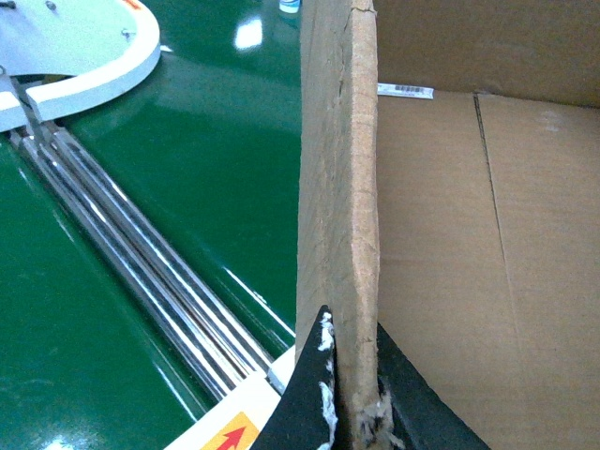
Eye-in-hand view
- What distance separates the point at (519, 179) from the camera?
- 312 mm
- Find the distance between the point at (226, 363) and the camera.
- 353 mm
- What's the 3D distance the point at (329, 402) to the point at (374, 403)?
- 11 mm
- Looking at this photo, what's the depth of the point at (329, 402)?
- 64 mm
